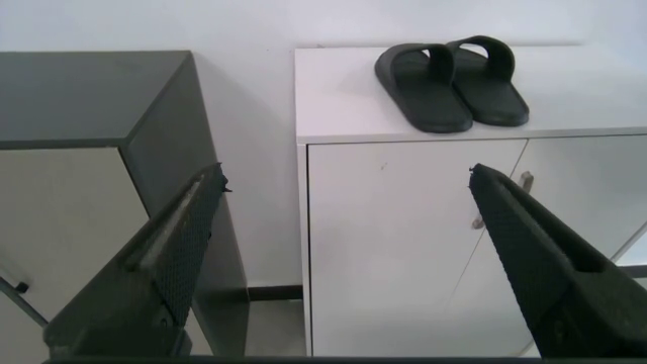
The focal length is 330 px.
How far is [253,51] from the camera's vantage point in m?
0.482

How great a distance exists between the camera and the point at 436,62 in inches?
14.84

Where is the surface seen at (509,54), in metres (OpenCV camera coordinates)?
(0.206, -0.148, 0.369)

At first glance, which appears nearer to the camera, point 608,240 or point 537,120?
point 537,120

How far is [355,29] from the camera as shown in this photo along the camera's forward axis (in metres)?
0.476

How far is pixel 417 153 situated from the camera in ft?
1.049

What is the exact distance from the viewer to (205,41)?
467mm

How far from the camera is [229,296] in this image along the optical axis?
26.03 inches

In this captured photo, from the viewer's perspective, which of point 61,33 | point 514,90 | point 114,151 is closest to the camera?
point 114,151

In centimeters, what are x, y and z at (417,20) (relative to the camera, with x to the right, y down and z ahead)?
(13.4, -23.9, 47.8)

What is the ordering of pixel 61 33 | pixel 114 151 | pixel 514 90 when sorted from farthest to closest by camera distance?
1. pixel 61 33
2. pixel 514 90
3. pixel 114 151

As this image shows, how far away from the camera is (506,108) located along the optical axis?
0.324 metres

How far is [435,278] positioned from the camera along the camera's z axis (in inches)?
18.77

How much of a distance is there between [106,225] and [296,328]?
1.990 feet

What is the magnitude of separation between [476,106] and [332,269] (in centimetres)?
25.7

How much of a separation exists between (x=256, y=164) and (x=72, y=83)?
0.302 meters

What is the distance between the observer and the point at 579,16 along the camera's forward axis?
0.502m

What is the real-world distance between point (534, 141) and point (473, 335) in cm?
46.1

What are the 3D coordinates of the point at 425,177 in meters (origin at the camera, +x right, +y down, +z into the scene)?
(0.104, -0.009, 0.342)

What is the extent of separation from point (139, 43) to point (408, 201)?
0.421 meters

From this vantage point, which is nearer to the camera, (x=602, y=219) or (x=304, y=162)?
(x=304, y=162)

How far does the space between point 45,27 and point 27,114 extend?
0.665 ft

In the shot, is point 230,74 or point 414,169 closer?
point 414,169
